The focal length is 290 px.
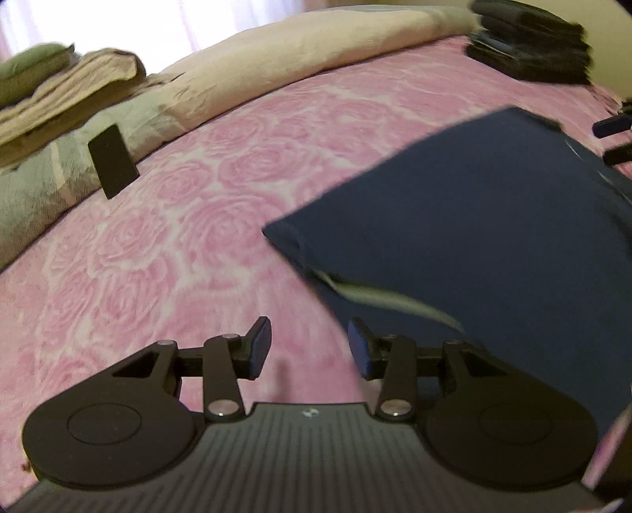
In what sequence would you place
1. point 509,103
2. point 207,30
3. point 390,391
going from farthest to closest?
1. point 207,30
2. point 509,103
3. point 390,391

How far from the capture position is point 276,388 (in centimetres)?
18.7

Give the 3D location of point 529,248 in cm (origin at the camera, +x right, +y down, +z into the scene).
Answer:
(17.0, -0.5, 18.6)

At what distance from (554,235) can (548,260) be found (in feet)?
0.105

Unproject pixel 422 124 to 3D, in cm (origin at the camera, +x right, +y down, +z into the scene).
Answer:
(16.0, -19.4, 38.2)

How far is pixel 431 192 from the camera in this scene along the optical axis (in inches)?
9.39

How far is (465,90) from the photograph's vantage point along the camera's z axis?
448 millimetres

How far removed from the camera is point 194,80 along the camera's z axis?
19.00 inches

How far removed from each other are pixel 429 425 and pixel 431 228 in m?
0.184

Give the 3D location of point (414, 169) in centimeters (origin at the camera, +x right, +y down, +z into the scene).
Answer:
(9.6, -8.2, 26.2)

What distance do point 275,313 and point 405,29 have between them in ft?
2.835

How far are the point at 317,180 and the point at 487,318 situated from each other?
0.777 ft

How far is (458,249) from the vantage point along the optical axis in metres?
0.198

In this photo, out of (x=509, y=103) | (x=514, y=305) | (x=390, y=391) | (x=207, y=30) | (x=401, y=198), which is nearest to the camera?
(x=390, y=391)

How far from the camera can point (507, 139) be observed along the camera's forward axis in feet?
0.902

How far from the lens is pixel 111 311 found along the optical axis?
26.4cm

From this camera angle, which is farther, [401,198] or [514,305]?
[401,198]

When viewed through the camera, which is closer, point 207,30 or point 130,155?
point 130,155

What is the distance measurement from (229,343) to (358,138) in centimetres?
35.4

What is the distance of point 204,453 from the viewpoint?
0.151 ft

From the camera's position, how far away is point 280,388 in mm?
187

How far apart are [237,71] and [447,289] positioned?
57.0cm

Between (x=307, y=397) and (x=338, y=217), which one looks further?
(x=338, y=217)
